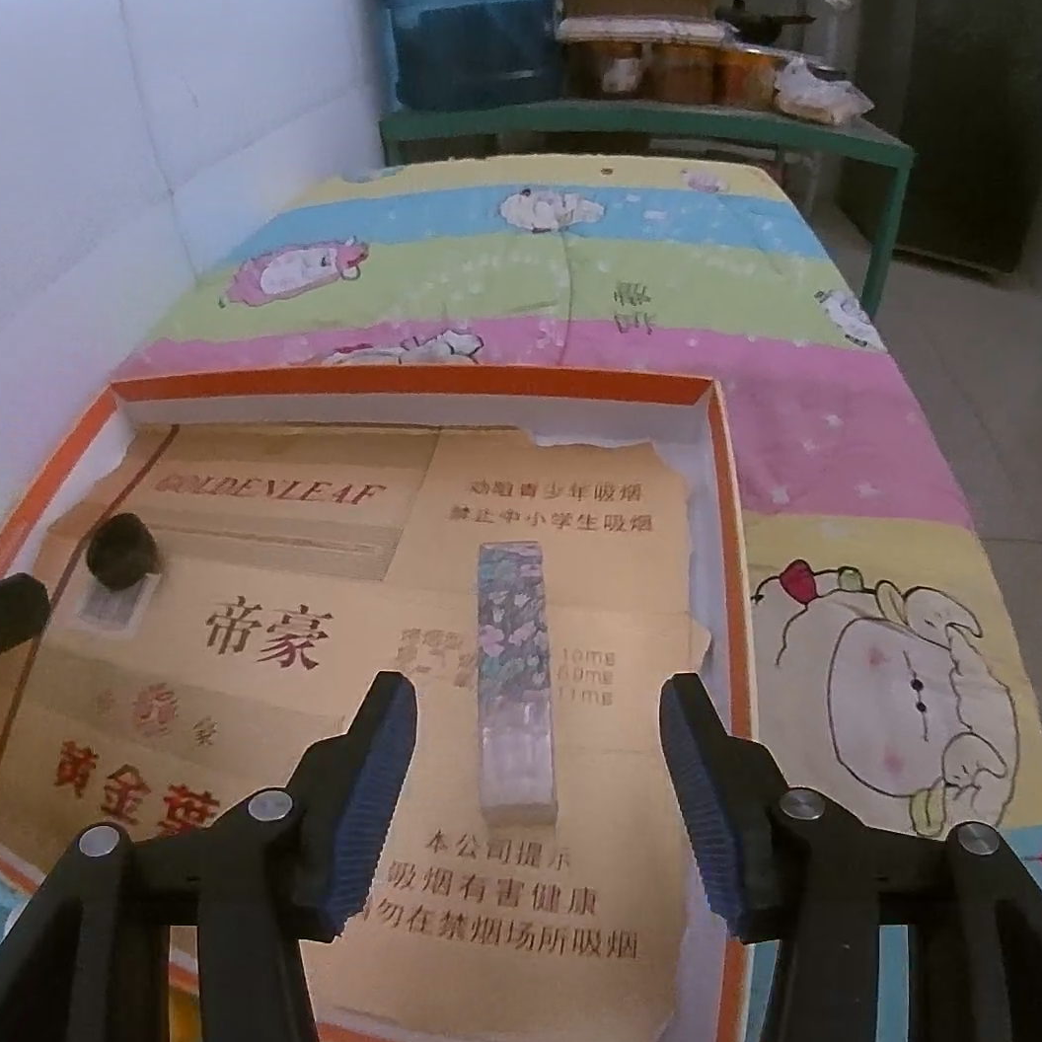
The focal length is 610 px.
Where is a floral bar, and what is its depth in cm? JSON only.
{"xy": [516, 672], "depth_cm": 15.9}
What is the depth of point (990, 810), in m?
0.14
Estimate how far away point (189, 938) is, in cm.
12.0
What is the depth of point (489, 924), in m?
0.13
